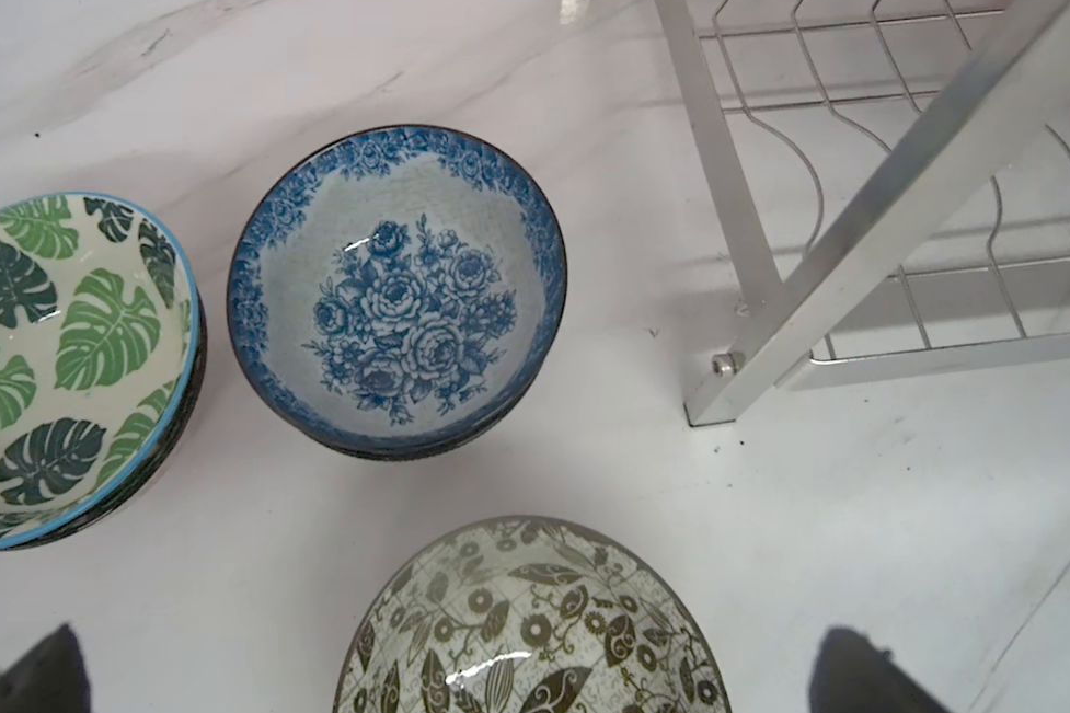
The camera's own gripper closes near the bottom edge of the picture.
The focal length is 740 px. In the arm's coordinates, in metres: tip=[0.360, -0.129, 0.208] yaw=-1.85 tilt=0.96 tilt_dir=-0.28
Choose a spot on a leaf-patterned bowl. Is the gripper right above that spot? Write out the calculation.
Leaf-patterned bowl: at (20, 394)
Spot straight below the gripper: (453, 677)
Gap right in the picture ≈ -0.169 m
Gap up in the picture ≈ 0.091 m
Picture right, in the arm's axes = (cos(yaw), sin(yaw)) = (cos(-1.85), sin(-1.85)) = (-0.276, -0.961)
Picture up, in the arm's axes = (-sin(yaw), cos(yaw)) = (0.961, -0.276)
Move = gap right × picture right + gap up × picture up = -0.169 × (-0.276, -0.961) + 0.091 × (0.961, -0.276) = (0.134, 0.137) m
New position = tip + move = (0.360, -0.129) + (0.134, 0.137) = (0.494, 0.008) m
Distance to move = √(0.134² + 0.137²) = 0.192 m
Lined up (within 0.02 m)? 0.192 ≥ 0.02, so no
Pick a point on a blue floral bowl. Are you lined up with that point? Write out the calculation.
Blue floral bowl: at (400, 253)
Spot straight below the gripper: (453, 677)
Gap right in the picture ≈ -0.021 m
Gap up in the picture ≈ 0.144 m
Picture right, in the arm's axes = (cos(yaw), sin(yaw)) = (cos(-1.85), sin(-1.85)) = (-0.276, -0.961)
Picture up, in the arm's axes = (-sin(yaw), cos(yaw)) = (0.961, -0.276)
Move = gap right × picture right + gap up × picture up = -0.021 × (-0.276, -0.961) + 0.144 × (0.961, -0.276) = (0.144, -0.020) m
New position = tip + move = (0.360, -0.129) + (0.144, -0.020) = (0.504, -0.149) m
Distance to move = √(0.144² + (-0.020)²) = 0.145 m
Lined up (within 0.02 m)? 0.145 ≥ 0.02, so no
